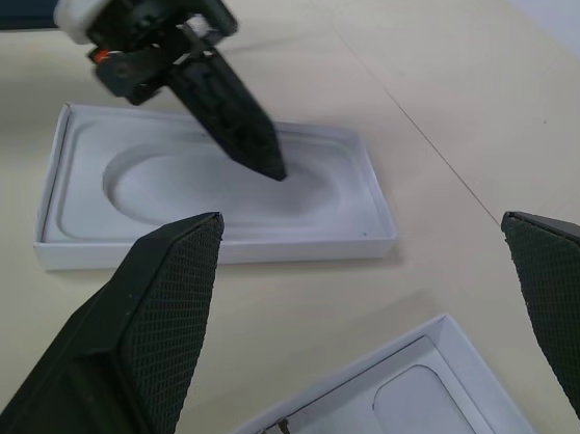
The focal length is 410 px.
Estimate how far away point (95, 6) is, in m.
0.160
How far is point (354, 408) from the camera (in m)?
0.182
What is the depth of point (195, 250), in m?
0.084
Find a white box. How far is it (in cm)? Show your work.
Pixel: (132, 171)
Edge pixels: (45, 188), (375, 177)
Size in the image = sqrt((375 - 45)**2 + (188 - 177)**2) = 330 px
Real size ~ 18.7 cm
Depth = focal length * real size / size in the image = 410 * 18.7 / 330 = 23.2 cm
